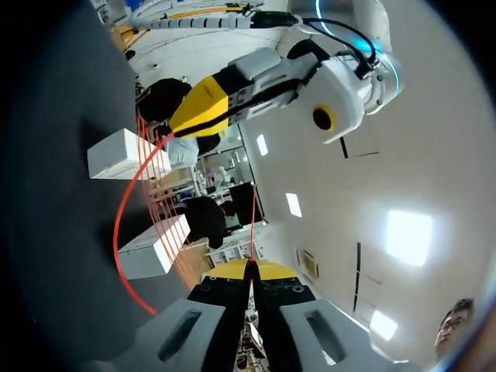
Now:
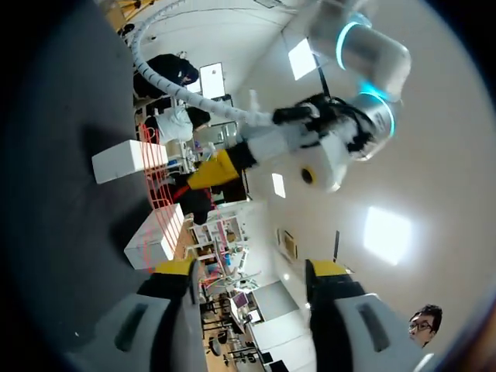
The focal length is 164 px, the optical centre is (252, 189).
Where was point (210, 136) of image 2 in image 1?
[221, 162]
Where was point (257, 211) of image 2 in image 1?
[274, 234]
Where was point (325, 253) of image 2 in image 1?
[349, 268]
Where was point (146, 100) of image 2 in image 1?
[152, 124]
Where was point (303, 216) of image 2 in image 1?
[321, 233]
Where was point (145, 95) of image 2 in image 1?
[152, 120]
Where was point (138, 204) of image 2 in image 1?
[137, 214]
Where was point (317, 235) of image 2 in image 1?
[337, 251]
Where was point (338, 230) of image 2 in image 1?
[359, 241]
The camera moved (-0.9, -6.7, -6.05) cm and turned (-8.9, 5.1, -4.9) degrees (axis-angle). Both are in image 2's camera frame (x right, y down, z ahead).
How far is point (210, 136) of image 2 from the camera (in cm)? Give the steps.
Same point in image 1: (221, 162)
Lens distortion: small
Corrected for the turn = (221, 162) rotated by (8.9, -5.1, 4.9) degrees = (208, 131)
Parallax in y = 131 - 136 = -5 px, too small to triangulate
Depth by eye ≈ 549.2 cm
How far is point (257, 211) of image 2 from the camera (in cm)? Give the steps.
Same point in image 1: (274, 234)
Lens distortion: small
Corrected for the turn = (274, 234) rotated by (8.9, -5.1, 4.9) degrees = (256, 208)
Parallax in y = 208 - 211 = -3 px, too small to triangulate
Depth by eye ≈ 531.5 cm
